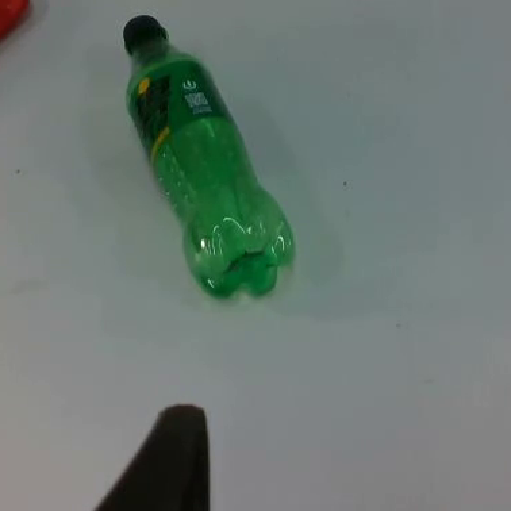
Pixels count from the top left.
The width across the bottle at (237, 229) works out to 5.5 centimeters.
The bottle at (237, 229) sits 44.9 centimeters from the camera.
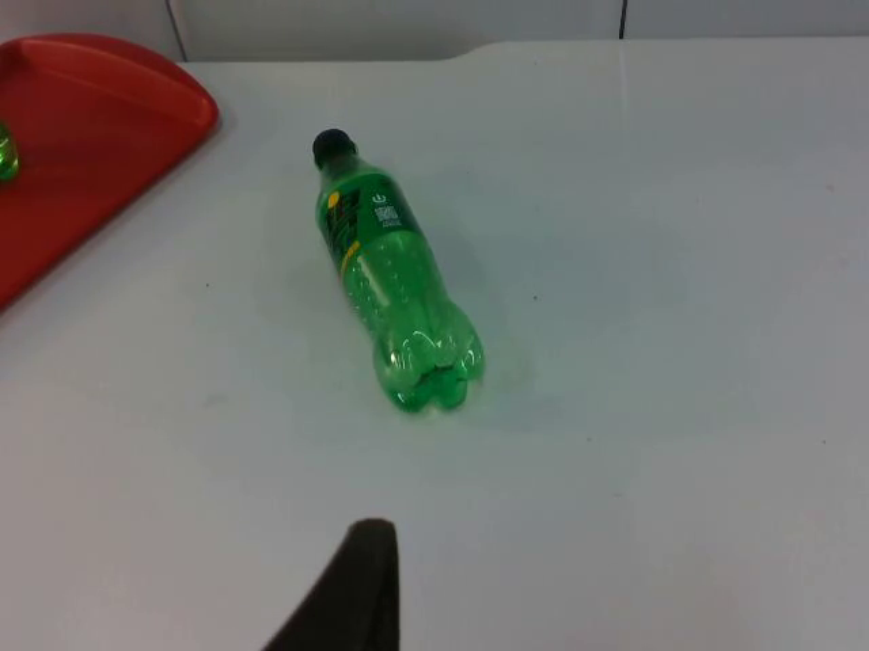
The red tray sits 68.0 centimeters from the camera.
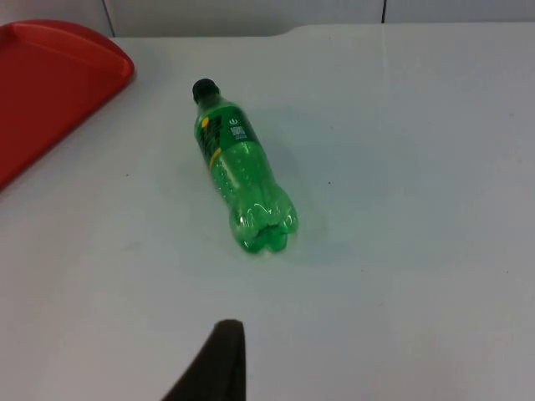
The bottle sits 44.9 centimeters from the camera.
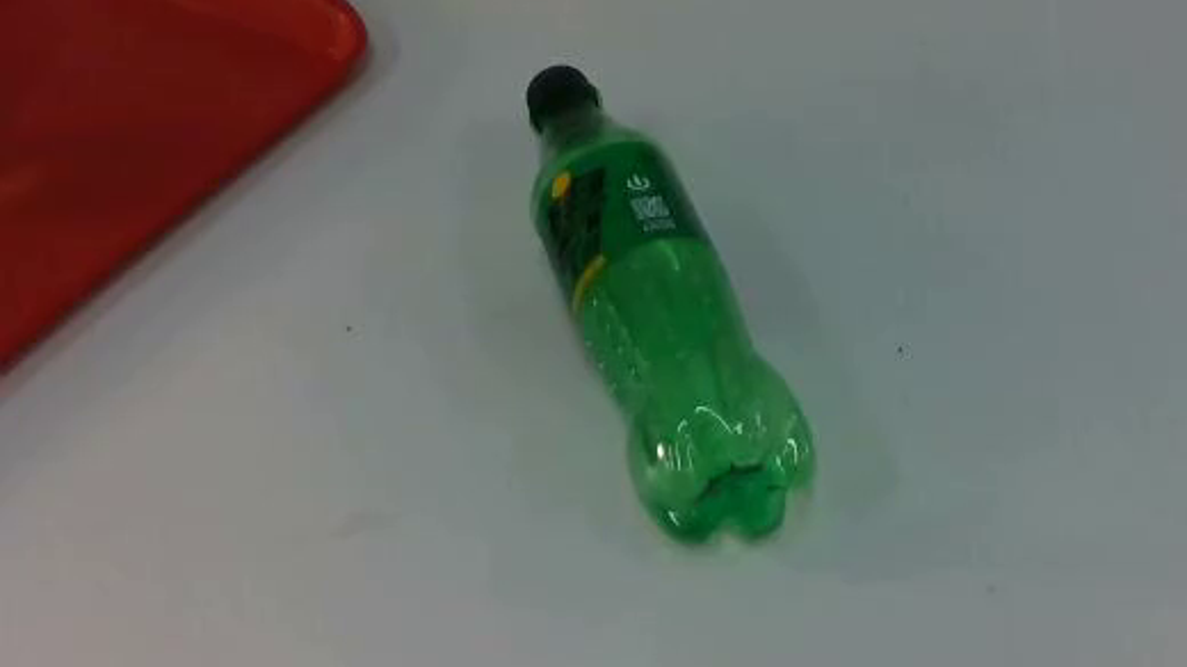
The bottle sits 44.9 centimeters from the camera.
